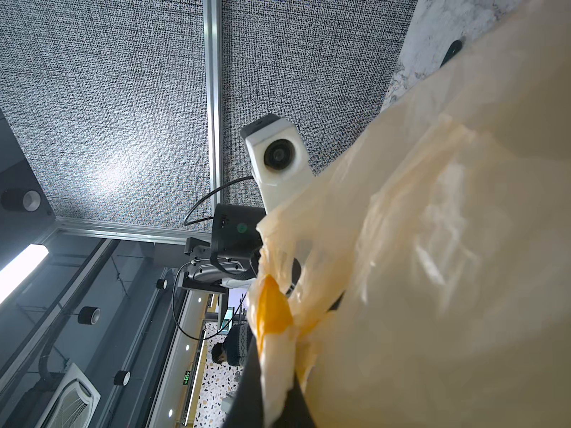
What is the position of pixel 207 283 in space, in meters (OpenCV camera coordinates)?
(-0.134, 0.109, 0.402)

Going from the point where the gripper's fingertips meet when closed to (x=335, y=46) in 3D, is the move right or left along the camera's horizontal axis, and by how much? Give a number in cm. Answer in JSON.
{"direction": "right", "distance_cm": 11.7}

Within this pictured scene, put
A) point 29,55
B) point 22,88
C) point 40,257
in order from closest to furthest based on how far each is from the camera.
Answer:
point 29,55 < point 22,88 < point 40,257

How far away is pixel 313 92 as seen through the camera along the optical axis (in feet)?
1.945

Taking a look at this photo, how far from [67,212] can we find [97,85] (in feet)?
1.438

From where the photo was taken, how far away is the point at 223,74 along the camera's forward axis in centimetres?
55.8

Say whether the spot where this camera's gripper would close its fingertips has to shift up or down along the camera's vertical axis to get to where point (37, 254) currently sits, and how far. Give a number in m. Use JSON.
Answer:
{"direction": "down", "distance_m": 0.060}

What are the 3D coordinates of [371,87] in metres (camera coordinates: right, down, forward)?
(0.207, -0.288, 0.593)

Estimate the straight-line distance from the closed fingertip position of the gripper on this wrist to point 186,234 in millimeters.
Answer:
789

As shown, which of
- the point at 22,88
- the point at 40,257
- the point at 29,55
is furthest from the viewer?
the point at 40,257

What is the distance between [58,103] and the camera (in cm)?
55.9

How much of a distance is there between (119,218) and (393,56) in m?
0.901

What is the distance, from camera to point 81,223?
30.12 inches

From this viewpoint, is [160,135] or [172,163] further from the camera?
[172,163]

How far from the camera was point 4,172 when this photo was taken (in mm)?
1751

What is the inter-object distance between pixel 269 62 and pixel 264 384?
2.012ft

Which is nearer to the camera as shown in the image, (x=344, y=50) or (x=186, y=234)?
(x=344, y=50)

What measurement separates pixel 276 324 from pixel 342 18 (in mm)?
619

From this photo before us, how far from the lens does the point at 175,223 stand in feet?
2.583

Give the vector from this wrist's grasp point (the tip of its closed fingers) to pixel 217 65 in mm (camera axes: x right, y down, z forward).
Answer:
(-149, -360, 424)

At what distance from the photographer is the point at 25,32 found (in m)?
0.476

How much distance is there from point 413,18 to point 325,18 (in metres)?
0.172

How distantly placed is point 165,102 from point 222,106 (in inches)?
5.59

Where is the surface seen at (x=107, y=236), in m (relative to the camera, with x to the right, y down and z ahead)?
(-0.616, 0.071, 0.787)

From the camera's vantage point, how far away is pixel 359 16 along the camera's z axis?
514 mm

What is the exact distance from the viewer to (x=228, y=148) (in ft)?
2.171
